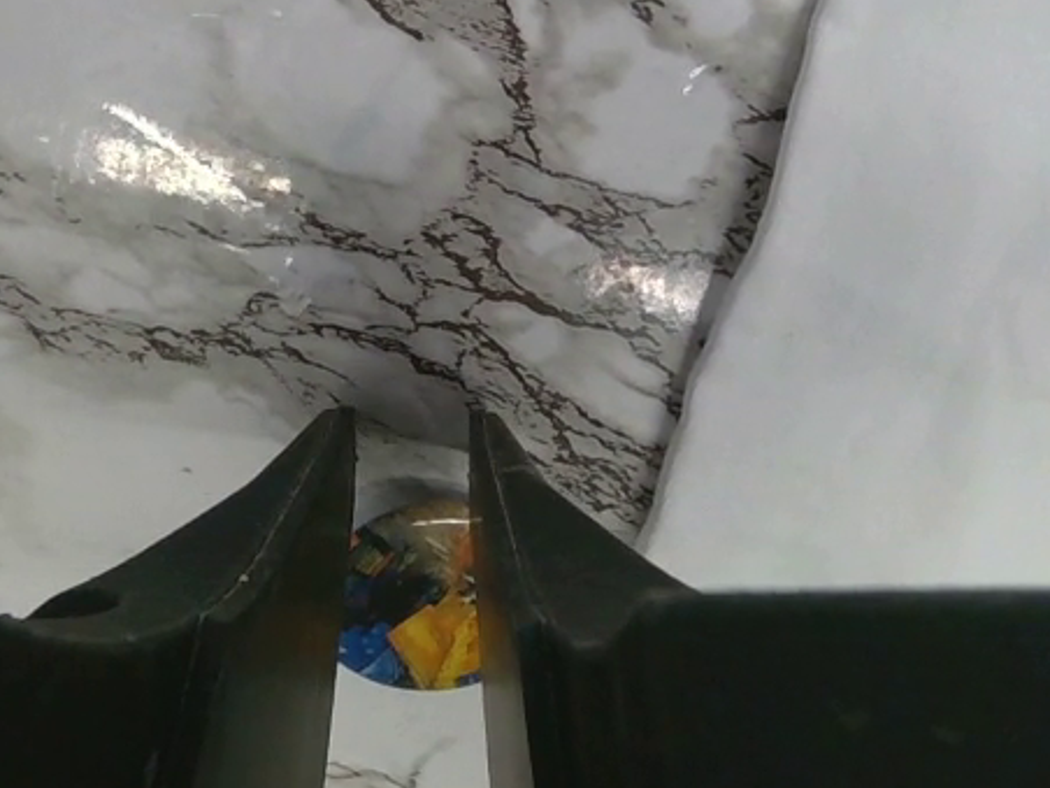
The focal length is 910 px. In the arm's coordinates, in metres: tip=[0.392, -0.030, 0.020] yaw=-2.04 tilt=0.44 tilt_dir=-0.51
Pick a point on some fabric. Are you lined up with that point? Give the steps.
Fabric: pixel (939, 382)
Going straight down, the gripper lands at: (408, 422)
Gap right in the image ≈ 0.085 m
Gap up in the image ≈ 0.009 m
Image right, in the arm's axes = (cos(yaw), sin(yaw)) = (cos(-2.04), sin(-2.04)) = (-0.452, -0.892)
Image up, in the arm's axes = (-sin(yaw), cos(yaw)) = (0.892, -0.452)
Move = gap right × image right + gap up × image up = 0.085 × (-0.452, -0.892) + 0.009 × (0.892, -0.452) = (-0.030, -0.080) m
Target = tip + move = (0.392, -0.030) + (-0.030, -0.080) = (0.362, -0.110) m
Length of the move = √((-0.030)² + (-0.080)²) = 0.085 m
Lined up (within 0.02 m)? 0.085 ≥ 0.02, so no
